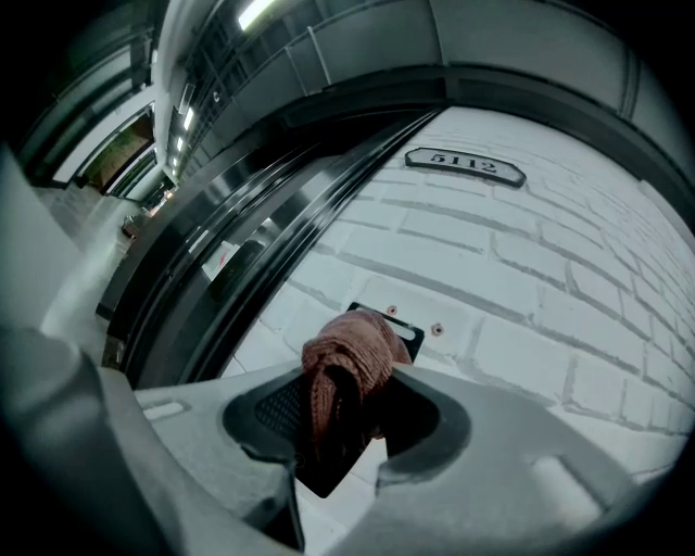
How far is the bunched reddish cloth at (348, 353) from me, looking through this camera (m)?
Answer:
0.074 metres.
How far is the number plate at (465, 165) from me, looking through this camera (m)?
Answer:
0.261 metres.
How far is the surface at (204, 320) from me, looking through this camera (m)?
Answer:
0.177 metres.
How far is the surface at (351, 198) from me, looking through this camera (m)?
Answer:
0.286 metres.
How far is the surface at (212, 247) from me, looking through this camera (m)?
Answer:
0.784 metres.
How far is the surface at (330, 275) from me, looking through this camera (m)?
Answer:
0.211 metres.
